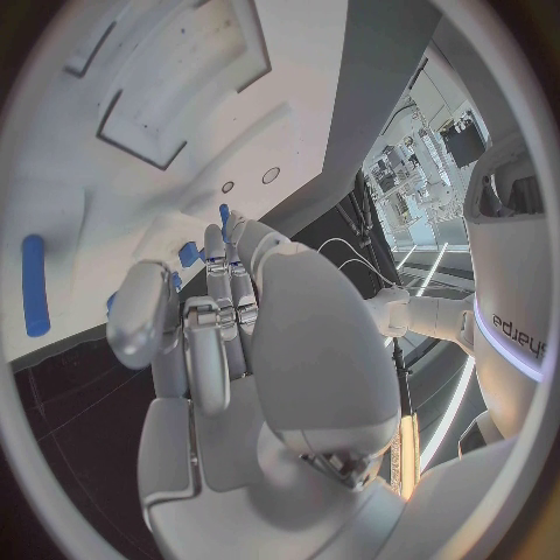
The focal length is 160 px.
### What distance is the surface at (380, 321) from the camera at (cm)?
36.1 cm.

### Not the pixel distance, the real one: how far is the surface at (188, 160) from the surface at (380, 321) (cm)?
46.3 cm.

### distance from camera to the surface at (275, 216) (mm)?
309 mm.

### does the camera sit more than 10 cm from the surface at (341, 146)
Yes.

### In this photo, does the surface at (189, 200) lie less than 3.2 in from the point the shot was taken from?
No.

